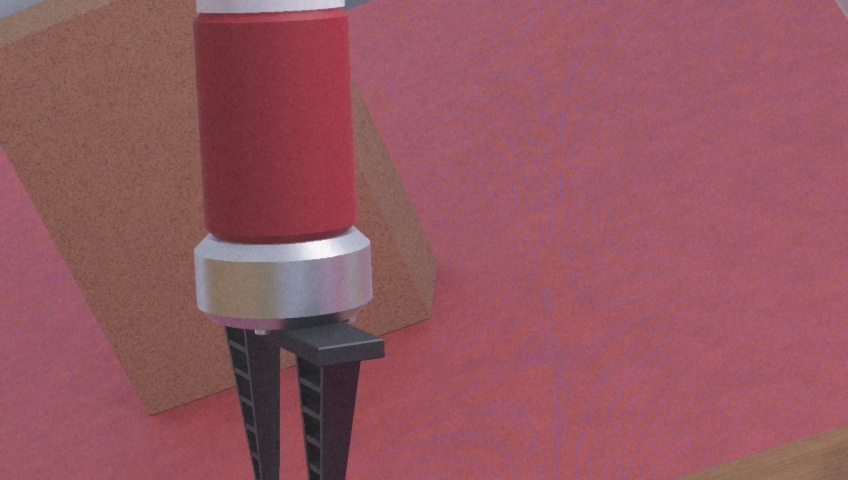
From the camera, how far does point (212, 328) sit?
3283 mm

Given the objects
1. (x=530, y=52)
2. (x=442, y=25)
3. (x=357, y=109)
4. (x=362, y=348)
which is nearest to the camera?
(x=362, y=348)

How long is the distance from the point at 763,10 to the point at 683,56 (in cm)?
21.6

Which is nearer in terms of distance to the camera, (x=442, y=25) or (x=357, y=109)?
(x=357, y=109)

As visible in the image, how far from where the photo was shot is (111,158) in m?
3.16

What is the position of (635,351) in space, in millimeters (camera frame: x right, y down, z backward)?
(329, 173, -2831)

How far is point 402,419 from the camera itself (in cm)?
294.9

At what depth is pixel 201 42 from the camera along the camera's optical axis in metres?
0.57

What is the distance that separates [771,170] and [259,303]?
2.74 metres

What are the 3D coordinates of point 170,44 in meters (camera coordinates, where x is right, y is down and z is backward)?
(-0.427, -0.329, -3.062)

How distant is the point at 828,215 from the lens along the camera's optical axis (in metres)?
2.97

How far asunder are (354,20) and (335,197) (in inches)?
188.74

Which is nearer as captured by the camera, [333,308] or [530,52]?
[333,308]

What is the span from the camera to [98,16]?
3.05 meters

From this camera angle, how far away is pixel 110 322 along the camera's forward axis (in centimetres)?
329.2

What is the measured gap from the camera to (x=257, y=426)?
620mm

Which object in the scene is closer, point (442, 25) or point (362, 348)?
point (362, 348)

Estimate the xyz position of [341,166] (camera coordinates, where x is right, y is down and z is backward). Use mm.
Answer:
(-26, -23, -574)

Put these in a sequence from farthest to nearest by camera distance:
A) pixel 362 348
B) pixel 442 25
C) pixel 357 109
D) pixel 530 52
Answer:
pixel 442 25 → pixel 530 52 → pixel 357 109 → pixel 362 348

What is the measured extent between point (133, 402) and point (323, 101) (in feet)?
9.74

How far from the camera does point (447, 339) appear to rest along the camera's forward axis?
314.6 centimetres

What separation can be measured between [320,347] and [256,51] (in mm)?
93

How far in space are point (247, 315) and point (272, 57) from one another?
8.1cm
